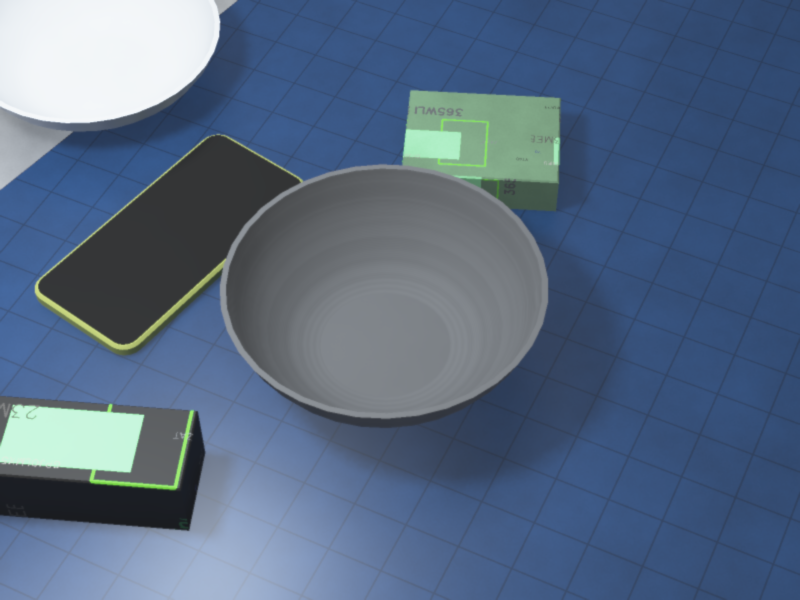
checking depth order, point <200, 422> or the bowl near <101, 58> nearer the camera?
=> Point <200, 422>
Estimate the distance between the camera and the phone near <162, 245>. A rough figure will do. Spell it out.
=> Eighty-eight centimetres
Range to the box near <489, 143>? A rough figure will do. Spell it out.
=> Ninety centimetres
I need the actual distance from the bowl near <101, 58> to the phone near <162, 245>, not the on-screen one. A rough figure will do. Spell it out.
=> Sixteen centimetres
distance camera point <570, 461>
A rough figure will do. Spell it out.
=> Eighty centimetres
Point <295, 386> or point <218, 146>: which one is nearer the camera?
=> Point <295, 386>
What depth would a depth sensor at the camera report for point <404, 523>? A rough figure will do. Spell it out.
=> Seventy-eight centimetres
